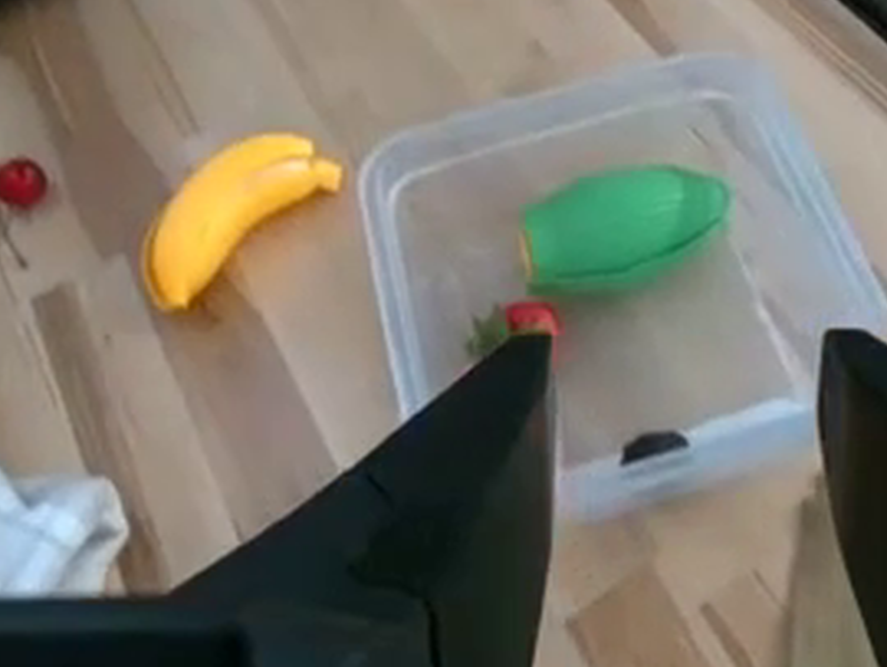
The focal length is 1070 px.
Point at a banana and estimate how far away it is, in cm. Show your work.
Location: (267, 172)
Edge pixels: (141, 276), (310, 145)
Size in pixels = √((310 − 141)² + (276 − 145)²) = 214 px
Physical size ≈ 9.2 cm
Depth = focal length × physical size / size in pixels = 1070 × 9.2 / 214 = 46.0 cm
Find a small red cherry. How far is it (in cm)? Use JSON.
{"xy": [21, 179], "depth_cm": 49.4}
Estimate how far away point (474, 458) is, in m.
0.076
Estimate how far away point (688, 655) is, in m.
0.367
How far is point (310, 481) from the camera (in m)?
0.414
